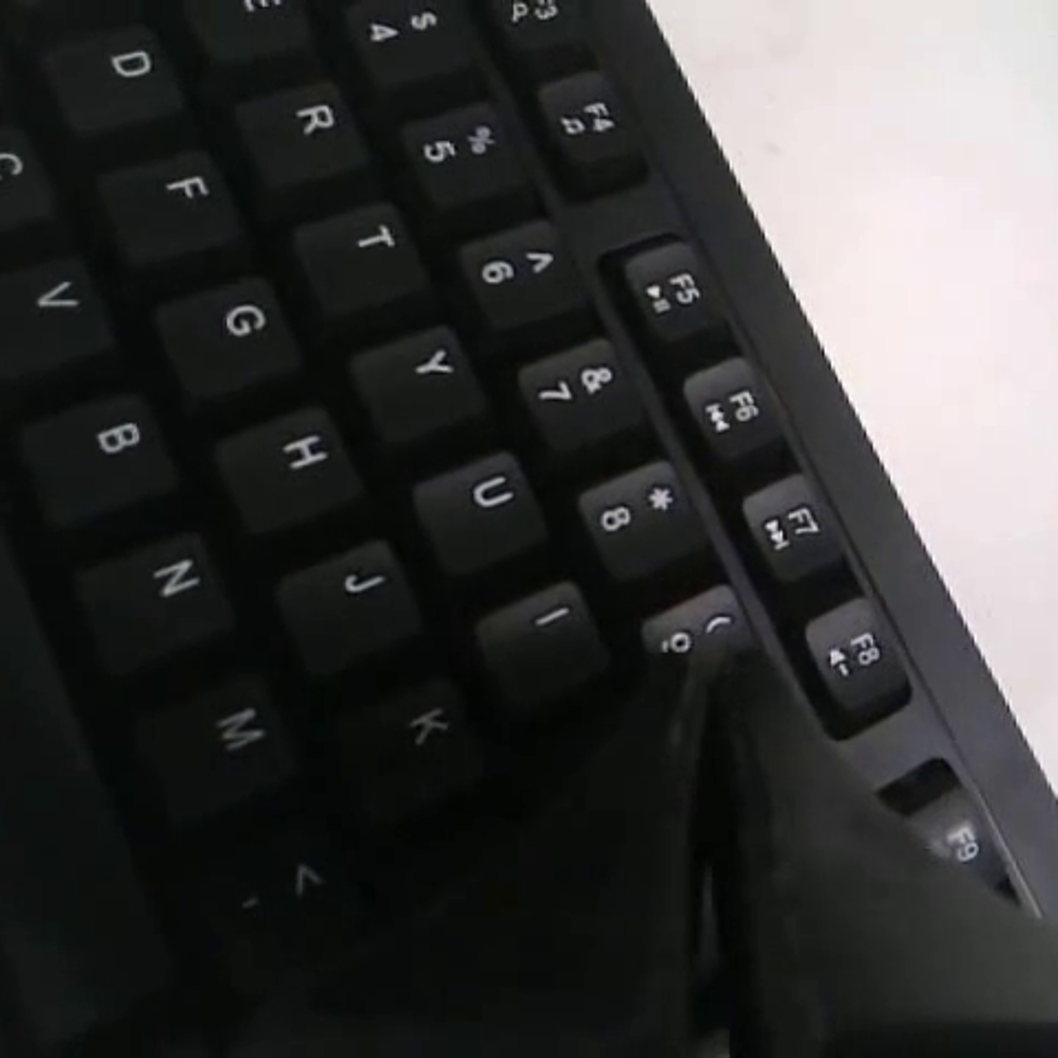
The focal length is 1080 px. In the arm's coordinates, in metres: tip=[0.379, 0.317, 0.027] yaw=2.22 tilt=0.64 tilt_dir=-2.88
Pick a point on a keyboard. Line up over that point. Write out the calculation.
Keyboard: at (417, 406)
Going straight down, the gripper lands at: (658, 780)
Offset right in the image ~ -0.034 m
Offset up in the image ~ 0.047 m
Image right, in the arm's axes = (cos(yaw), sin(yaw)) = (cos(2.22), sin(2.22)) = (-0.605, 0.797)
Image up, in the arm's axes = (-sin(yaw), cos(yaw)) = (-0.797, -0.605)
Move = offset right * image right + offset up * image up = -0.034 * (-0.605, 0.797) + 0.047 * (-0.797, -0.605) = (-0.017, -0.056) m
New position = tip + move = (0.379, 0.317) + (-0.017, -0.056) = (0.362, 0.261) m
Length of the move = sqrt((-0.017)**2 + (-0.056)**2) = 0.059 m
Lined up before the move (within 0.02 m)? 0.059 >= 0.02, so no
